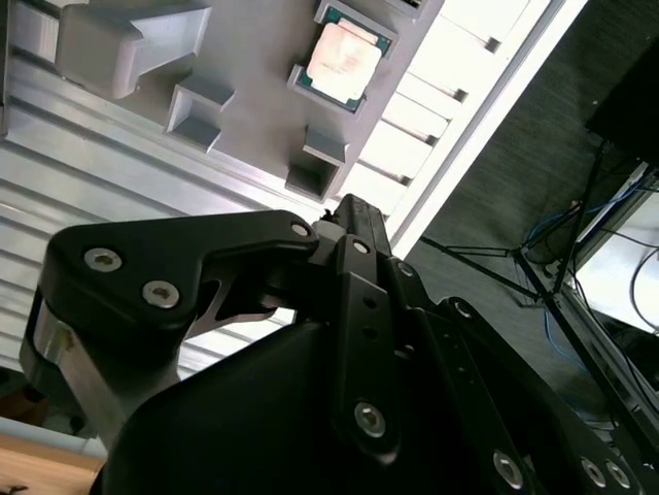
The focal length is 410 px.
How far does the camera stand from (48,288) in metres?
0.072

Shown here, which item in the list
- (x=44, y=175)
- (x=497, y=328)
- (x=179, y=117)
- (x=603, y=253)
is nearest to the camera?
(x=179, y=117)

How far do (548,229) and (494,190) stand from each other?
0.207 m

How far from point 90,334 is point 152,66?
0.199m

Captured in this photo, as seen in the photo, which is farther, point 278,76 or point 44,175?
point 44,175

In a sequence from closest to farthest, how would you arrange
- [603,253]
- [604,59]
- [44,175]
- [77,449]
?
[44,175], [77,449], [604,59], [603,253]

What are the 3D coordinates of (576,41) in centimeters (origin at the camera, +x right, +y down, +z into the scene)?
(62.9, -51.6, 102.3)

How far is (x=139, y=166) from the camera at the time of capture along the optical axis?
34.7 centimetres

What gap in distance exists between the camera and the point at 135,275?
0.074 metres

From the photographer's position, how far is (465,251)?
1.279 meters

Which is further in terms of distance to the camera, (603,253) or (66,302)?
(603,253)

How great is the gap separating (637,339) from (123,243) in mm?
1883

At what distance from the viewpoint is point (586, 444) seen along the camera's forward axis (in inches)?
3.29

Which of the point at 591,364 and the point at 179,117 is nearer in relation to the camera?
the point at 179,117

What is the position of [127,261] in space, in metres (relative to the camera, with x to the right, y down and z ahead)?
(-0.037, 0.003, 0.076)

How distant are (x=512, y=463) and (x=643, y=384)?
116.7cm

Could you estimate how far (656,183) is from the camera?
1048 mm

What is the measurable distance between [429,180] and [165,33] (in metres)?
0.229

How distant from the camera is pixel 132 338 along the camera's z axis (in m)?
0.068

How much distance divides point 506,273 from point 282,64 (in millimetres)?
1238

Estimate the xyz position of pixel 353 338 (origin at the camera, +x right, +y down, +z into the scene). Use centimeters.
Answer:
(0.5, 1.8, 7.9)

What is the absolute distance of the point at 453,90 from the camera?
313mm

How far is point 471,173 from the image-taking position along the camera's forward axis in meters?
1.227
